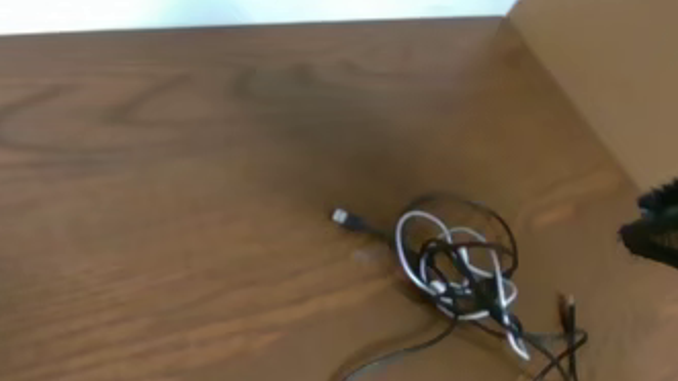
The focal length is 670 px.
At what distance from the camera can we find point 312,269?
612 millimetres

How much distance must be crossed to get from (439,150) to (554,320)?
0.241m

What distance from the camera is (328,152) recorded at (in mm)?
715

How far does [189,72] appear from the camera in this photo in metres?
0.696

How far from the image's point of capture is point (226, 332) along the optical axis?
53.8 cm

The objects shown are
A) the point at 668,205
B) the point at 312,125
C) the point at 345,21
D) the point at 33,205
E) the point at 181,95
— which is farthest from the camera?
the point at 345,21

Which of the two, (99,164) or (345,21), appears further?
(345,21)

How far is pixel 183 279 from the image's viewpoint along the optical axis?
21.68 inches

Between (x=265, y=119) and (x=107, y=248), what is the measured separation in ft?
0.753

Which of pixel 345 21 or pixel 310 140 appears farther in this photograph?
pixel 345 21

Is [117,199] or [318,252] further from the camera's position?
[318,252]

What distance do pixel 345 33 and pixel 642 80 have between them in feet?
1.411

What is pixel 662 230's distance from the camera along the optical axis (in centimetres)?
34.8

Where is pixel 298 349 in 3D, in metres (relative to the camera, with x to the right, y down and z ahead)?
(-0.034, 0.134, 0.556)

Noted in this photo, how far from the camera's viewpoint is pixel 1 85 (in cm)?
58.9

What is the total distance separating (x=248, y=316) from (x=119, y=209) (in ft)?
0.452

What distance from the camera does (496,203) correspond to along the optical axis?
0.790 metres

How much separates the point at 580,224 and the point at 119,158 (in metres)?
0.565

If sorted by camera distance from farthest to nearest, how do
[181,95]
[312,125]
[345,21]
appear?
[345,21] > [312,125] > [181,95]

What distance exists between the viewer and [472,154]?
0.826 meters

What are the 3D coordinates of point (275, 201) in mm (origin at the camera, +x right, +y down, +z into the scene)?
(-59, 12, 643)

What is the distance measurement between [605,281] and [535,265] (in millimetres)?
111

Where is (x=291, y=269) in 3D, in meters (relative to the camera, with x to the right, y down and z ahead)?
(-0.041, 0.072, 0.602)
